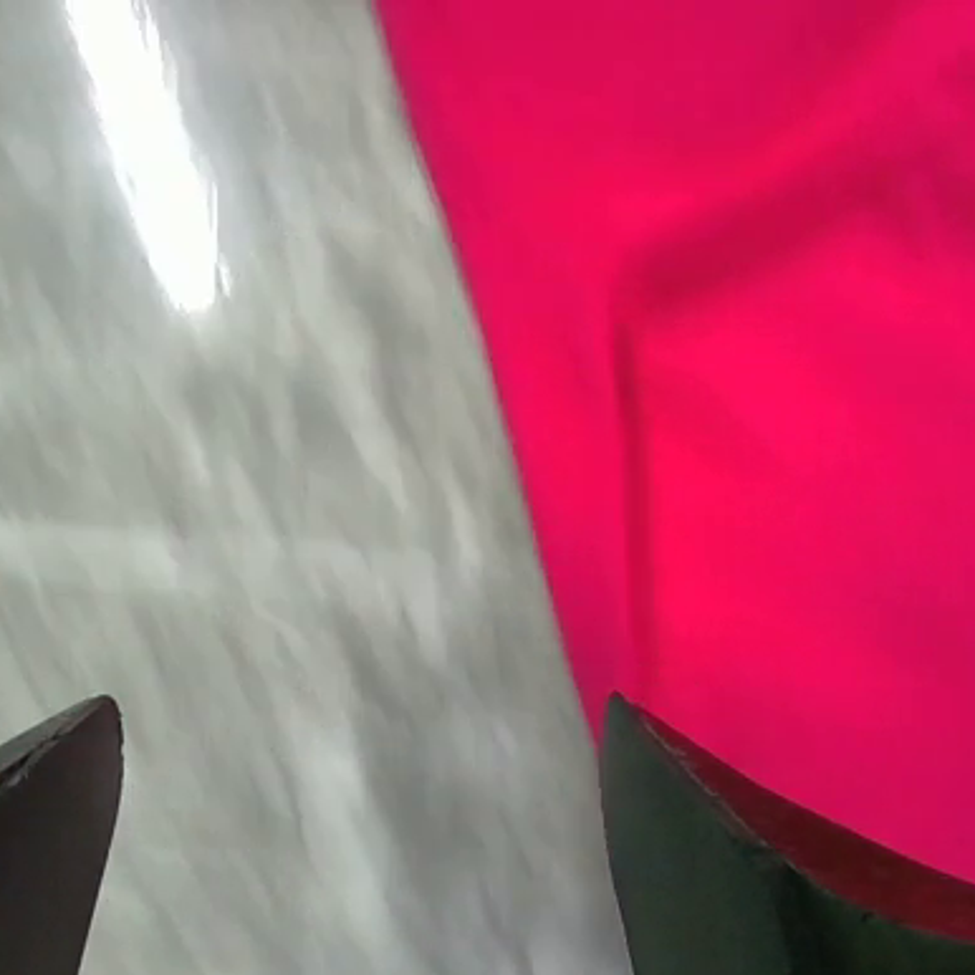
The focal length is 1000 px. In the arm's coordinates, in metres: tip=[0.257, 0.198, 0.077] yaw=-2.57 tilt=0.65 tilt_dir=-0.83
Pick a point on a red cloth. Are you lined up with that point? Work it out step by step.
Red cloth: pixel (822, 266)
Going straight down, the gripper lands at: (408, 614)
Error right in the picture ≈ 0.078 m
Error up in the picture ≈ 0.071 m
Picture right, in the arm's axes = (cos(yaw), sin(yaw)) = (cos(-2.57), sin(-2.57)) = (-0.841, -0.541)
Picture up, in the arm's axes = (-sin(yaw), cos(yaw)) = (0.541, -0.841)
Move = error right * picture right + error up * picture up = 0.078 * (-0.841, -0.541) + 0.071 * (0.541, -0.841) = (-0.027, -0.102) m
Target = tip + move = (0.257, 0.198) + (-0.027, -0.102) = (0.230, 0.096) m
Distance to move = sqrt((-0.027)^2 + (-0.102)^2) = 0.106 m
Lined up (within 0.02 m)? 0.106 >= 0.02, so no
